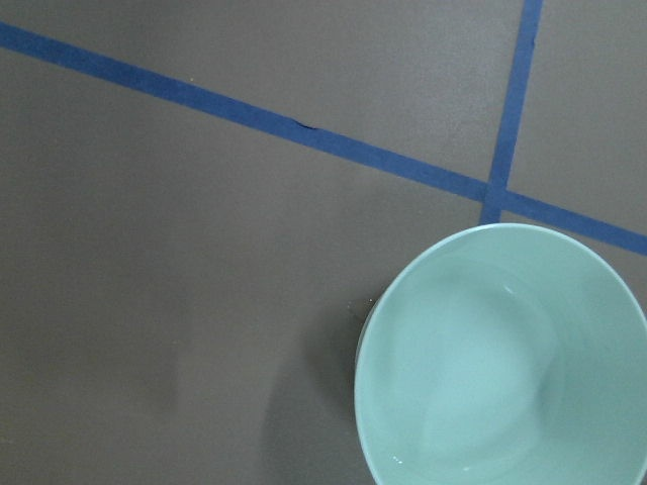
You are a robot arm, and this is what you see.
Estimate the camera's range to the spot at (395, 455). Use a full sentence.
The estimated depth of the spot at (395, 455) from the camera is 0.19 meters.

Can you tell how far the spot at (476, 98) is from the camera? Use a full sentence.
Judging by eye, the spot at (476, 98) is 0.22 meters from the camera.

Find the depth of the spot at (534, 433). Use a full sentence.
From where the picture was taken, the spot at (534, 433) is about 0.21 meters away.

